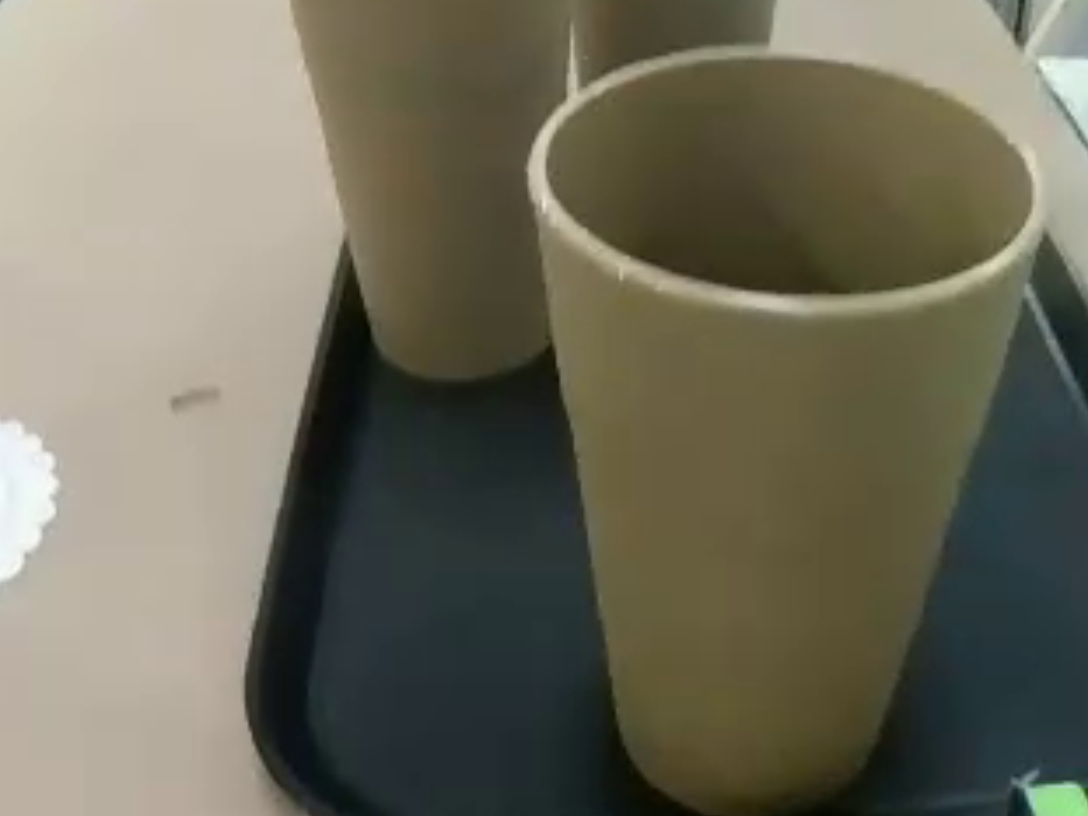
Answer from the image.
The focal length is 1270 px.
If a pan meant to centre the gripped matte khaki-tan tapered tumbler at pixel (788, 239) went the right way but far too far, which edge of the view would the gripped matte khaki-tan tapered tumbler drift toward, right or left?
left
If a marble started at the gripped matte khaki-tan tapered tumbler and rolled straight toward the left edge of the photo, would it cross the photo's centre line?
yes
